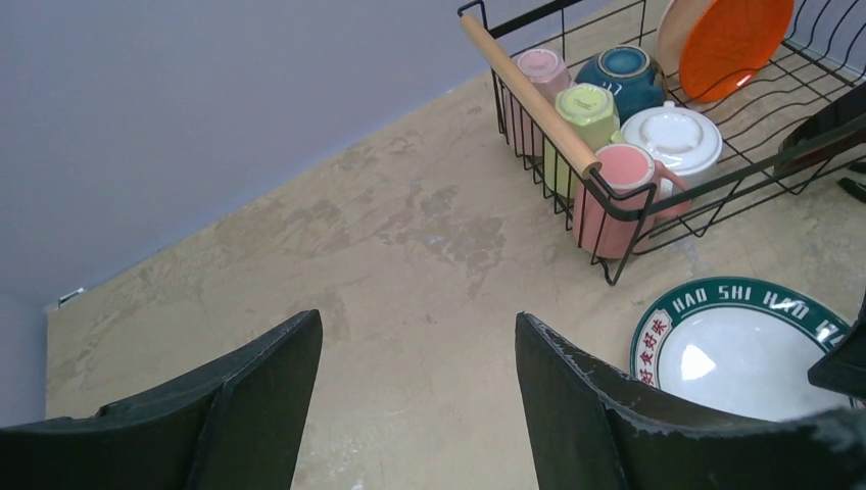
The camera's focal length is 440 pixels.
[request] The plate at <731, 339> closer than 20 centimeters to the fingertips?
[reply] no
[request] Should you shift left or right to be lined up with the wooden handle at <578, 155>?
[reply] right
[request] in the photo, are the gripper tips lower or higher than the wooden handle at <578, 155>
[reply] lower
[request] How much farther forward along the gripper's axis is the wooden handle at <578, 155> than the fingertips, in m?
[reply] 0.198 meters
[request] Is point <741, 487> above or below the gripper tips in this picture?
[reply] below
